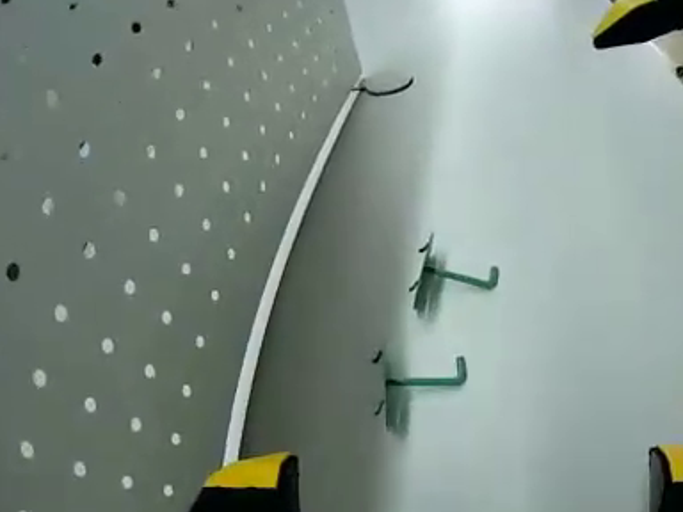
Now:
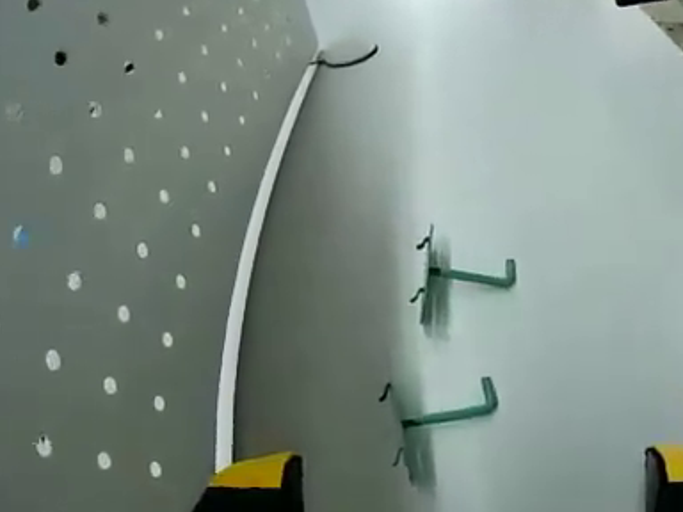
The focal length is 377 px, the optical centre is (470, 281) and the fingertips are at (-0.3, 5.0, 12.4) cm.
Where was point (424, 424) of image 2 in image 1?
[404, 385]
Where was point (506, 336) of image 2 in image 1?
[485, 327]
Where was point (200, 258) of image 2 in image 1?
[231, 274]
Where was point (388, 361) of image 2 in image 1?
[383, 337]
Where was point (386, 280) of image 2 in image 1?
[391, 279]
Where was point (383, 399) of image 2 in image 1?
[375, 361]
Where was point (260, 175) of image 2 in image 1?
[296, 195]
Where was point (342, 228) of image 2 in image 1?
[362, 234]
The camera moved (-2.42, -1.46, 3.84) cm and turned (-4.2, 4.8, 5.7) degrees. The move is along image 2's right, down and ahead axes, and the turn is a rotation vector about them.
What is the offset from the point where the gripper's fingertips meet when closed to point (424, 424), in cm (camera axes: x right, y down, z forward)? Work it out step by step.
In image 1: (404, 385)
Lens distortion: small
Corrected for the turn = (404, 385) rotated by (4.2, -4.8, -5.7) degrees = (382, 365)
Shift in y = 365 - 424 = -59 px
Pixels from centre = 365 - 281 = 84 px
Depth = (focal length * move down - pixels from centre * move ahead) / shift = (377 * (-1.46) - 84 * 3.84) / (-59) = (-550.42 - 322.56) / (-59) = -872.98 / (-59) = 14.8 cm
Right of the camera ~ -1.9 cm
Down from the camera ~ 5.9 cm
Offset = (right, down, depth) - fingertips = (-1.9, 5.9, 14.8) - (-0.3, 5.0, 12.4) = (-1.6, 0.9, 2.4) cm
Between the fingers? no
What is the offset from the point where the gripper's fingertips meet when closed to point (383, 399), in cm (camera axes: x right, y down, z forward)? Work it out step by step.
In image 1: (375, 361)
Lens distortion: small
Corrected for the turn = (375, 361) rotated by (4.2, -4.8, -5.7) degrees = (349, 345)
Shift in y = 345 - 399 = -54 px
Pixels from centre = 345 - 281 = 64 px
Depth = (focal length * move down - pixels from centre * move ahead) / shift = (377 * (-1.46) - 64 * 3.84) / (-54) = (-550.42 - 245.76) / (-54) = -796.18 / (-54) = 14.7 cm
Right of the camera ~ -3.6 cm
Down from the camera ~ 4.8 cm
Offset = (right, down, depth) - fingertips = (-3.6, 4.8, 14.7) - (-0.3, 5.0, 12.4) = (-3.3, -0.2, 2.3) cm
Between the fingers? no
